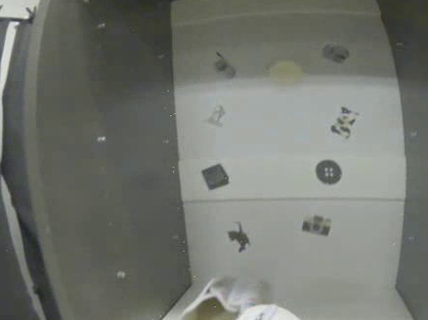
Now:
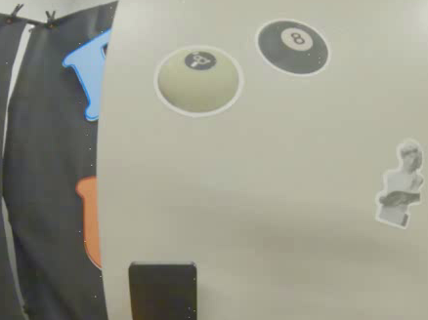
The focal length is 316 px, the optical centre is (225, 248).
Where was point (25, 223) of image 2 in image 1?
[27, 205]
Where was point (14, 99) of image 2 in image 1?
[6, 90]
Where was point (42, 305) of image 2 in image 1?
[50, 285]
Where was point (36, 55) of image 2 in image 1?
[22, 47]
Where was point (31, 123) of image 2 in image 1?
[23, 110]
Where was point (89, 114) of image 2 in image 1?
hidden
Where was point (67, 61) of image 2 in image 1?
hidden
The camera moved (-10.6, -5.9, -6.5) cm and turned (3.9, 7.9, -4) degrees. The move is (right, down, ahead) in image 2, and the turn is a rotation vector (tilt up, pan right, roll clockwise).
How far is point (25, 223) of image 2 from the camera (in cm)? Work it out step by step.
In image 1: (27, 205)
Lens distortion: too large to triangulate
Depth ≈ 79.5 cm
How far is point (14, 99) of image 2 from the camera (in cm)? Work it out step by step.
In image 1: (6, 90)
Lens distortion: too large to triangulate
Depth ≈ 71.7 cm
